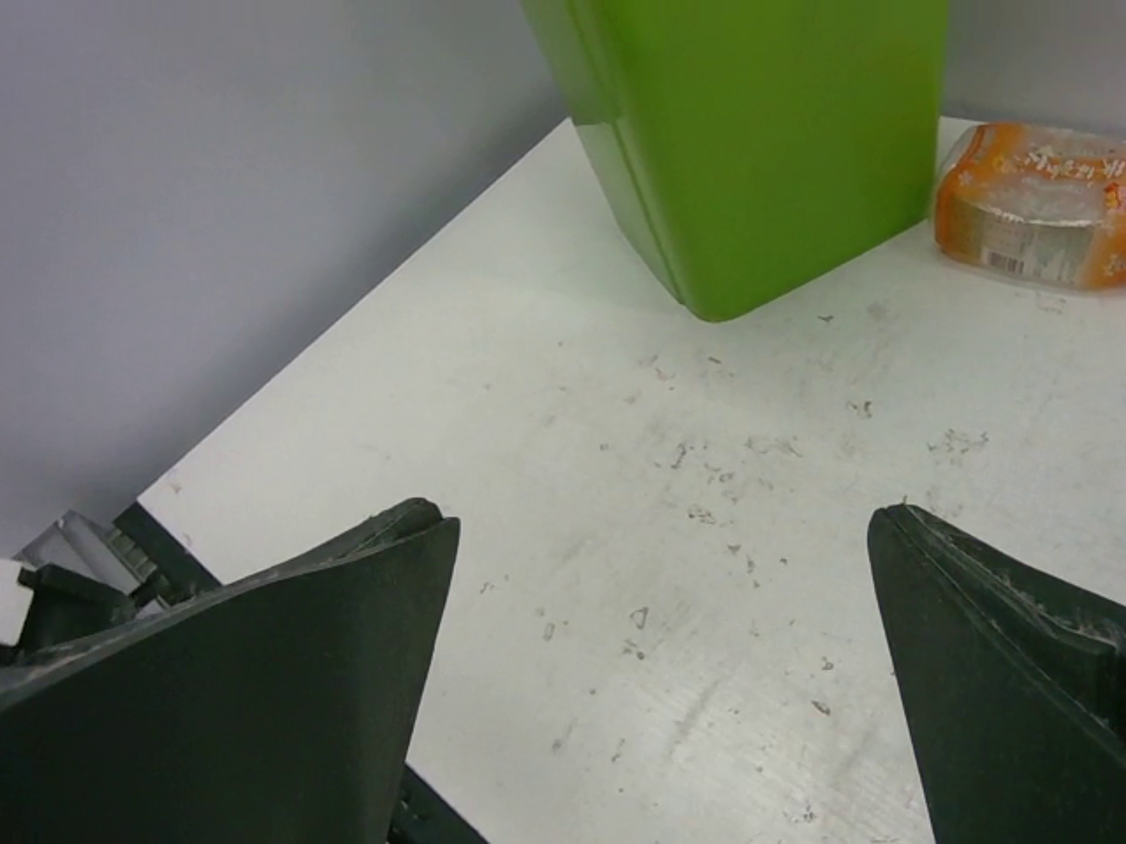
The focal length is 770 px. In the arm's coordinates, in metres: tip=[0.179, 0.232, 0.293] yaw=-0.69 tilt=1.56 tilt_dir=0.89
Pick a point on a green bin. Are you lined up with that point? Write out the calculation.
Green bin: at (753, 104)
Spot straight below the gripper: (820, 831)
Gap right in the image ≈ 0.021 m, ignoring height (the point only appears left of the landing spot because of the viewpoint)
Gap up in the image ≈ 0.384 m
Image right, in the arm's axes = (cos(yaw), sin(yaw)) = (cos(-0.69), sin(-0.69)) = (0.771, -0.637)
Image up, in the arm's axes = (-sin(yaw), cos(yaw)) = (0.637, 0.771)
Move = gap right × image right + gap up × image up = 0.021 × (0.771, -0.637) + 0.384 × (0.637, 0.771) = (0.261, 0.283) m
New position = tip + move = (0.179, 0.232) + (0.261, 0.283) = (0.440, 0.515) m
Distance to move = √(0.261² + 0.283²) = 0.385 m
Lined up (within 0.02 m)? 0.385 ≥ 0.02, so no
